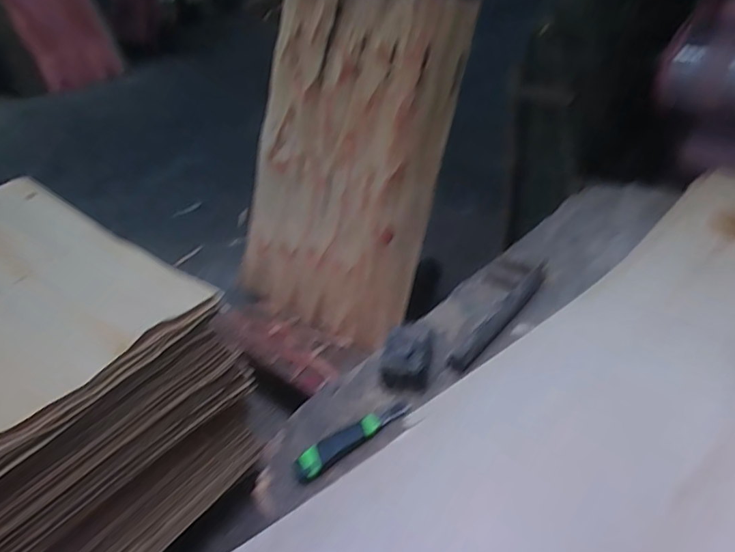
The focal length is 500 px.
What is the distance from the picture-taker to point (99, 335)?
5.163 ft

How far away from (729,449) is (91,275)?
151.0 centimetres

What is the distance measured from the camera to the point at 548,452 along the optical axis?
1.832ft

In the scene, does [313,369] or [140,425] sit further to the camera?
[313,369]

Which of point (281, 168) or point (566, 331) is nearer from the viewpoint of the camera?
point (566, 331)

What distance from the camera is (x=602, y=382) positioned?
26.58 inches

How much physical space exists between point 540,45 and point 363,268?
38.06 inches

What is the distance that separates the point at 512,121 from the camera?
135.0 centimetres

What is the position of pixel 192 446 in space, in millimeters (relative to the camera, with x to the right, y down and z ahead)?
(-428, 416, 1221)

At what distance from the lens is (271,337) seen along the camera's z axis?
177.6 cm

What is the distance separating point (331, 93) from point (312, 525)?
1.670m

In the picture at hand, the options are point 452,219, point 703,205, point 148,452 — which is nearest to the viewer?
point 703,205

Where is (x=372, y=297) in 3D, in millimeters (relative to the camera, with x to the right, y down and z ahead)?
(21, 81, 1885)

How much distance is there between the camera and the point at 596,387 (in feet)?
2.181

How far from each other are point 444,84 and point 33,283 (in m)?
1.340

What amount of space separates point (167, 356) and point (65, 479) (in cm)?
29.2

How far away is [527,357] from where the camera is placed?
68.5 cm

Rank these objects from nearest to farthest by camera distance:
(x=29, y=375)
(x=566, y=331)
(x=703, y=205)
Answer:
(x=566, y=331), (x=703, y=205), (x=29, y=375)

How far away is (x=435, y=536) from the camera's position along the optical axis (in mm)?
456

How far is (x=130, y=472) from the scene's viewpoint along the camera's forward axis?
3.619 feet

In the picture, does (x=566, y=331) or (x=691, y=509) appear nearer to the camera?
(x=691, y=509)

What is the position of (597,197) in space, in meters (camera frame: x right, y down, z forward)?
(0.555, -0.190, 1.191)

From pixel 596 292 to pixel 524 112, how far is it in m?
0.660
